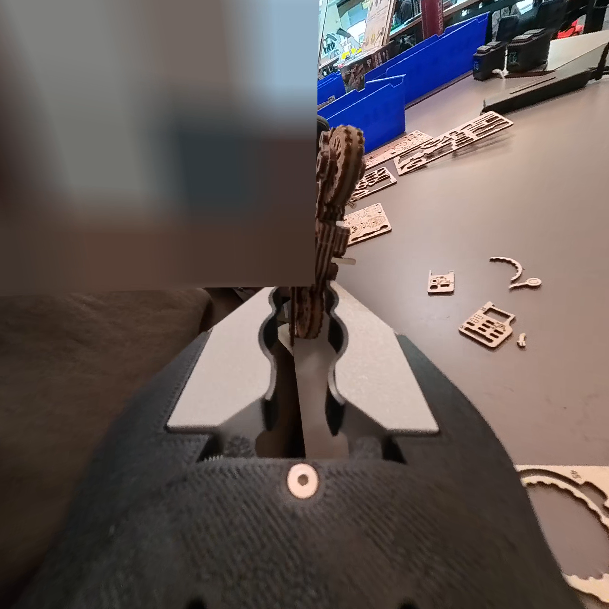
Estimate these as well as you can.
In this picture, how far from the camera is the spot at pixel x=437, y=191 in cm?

36.6

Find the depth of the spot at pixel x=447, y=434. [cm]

6.2

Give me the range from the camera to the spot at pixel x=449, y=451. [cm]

5.9

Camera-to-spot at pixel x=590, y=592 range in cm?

10.4

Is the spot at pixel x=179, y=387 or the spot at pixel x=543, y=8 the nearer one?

spot at pixel x=179, y=387

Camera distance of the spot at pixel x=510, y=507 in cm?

5.0

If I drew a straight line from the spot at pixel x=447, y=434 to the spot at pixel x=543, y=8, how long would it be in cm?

89.9

